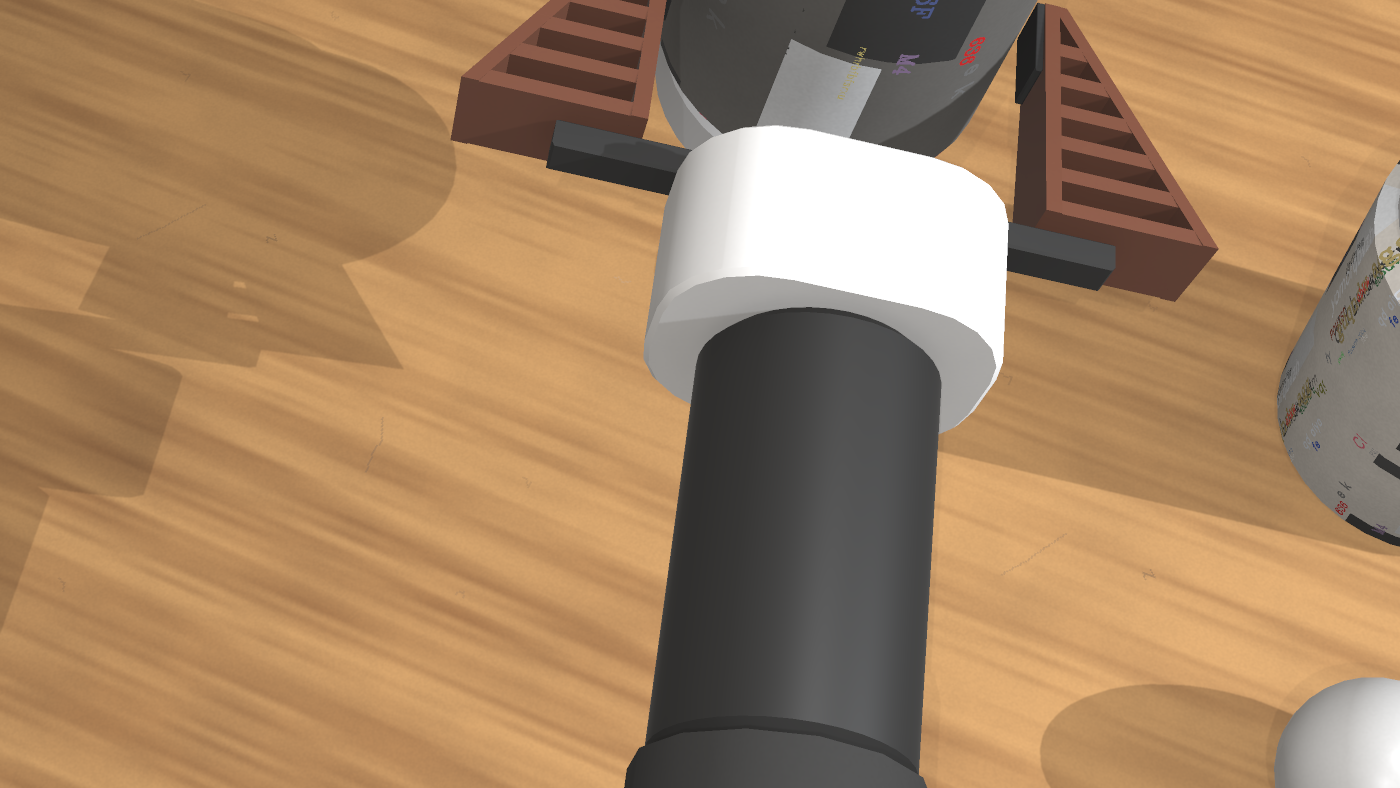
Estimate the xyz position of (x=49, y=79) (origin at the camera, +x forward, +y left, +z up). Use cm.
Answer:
(53.8, 18.4, 8.9)

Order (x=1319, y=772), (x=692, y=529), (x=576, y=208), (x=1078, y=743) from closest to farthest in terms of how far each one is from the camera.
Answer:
(x=692, y=529), (x=1319, y=772), (x=1078, y=743), (x=576, y=208)

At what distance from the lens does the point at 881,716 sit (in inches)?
11.52

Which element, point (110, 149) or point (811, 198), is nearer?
point (811, 198)

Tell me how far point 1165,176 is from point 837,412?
0.328 feet

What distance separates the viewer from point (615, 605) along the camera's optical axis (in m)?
0.461

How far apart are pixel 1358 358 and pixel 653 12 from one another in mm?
181

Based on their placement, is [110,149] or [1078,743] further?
[110,149]

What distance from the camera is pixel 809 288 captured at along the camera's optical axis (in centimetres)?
32.3

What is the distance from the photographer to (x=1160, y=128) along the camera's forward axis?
20.92 inches

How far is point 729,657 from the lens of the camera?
0.965ft

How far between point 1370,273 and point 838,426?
163 mm

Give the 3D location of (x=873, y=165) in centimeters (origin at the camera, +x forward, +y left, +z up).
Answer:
(33.5, -3.0, 4.0)

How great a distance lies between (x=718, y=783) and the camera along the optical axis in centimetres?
28.1

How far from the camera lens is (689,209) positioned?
336 millimetres

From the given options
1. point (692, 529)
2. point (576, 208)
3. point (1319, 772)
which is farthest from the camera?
point (576, 208)

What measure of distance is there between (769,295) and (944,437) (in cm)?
16.8

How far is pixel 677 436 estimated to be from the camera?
484mm

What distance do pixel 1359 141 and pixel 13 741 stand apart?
384 millimetres

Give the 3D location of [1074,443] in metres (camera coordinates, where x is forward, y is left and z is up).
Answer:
(0.483, -0.095, -0.013)

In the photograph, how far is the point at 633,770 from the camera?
298mm

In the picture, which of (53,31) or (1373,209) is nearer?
(1373,209)
